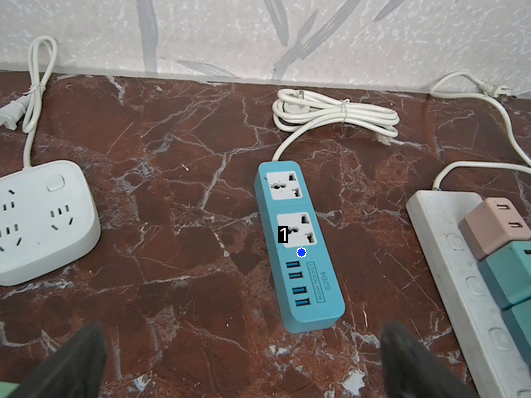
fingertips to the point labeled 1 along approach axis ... 16.8 centimeters.
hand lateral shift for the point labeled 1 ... Right by 5.9 centimeters.
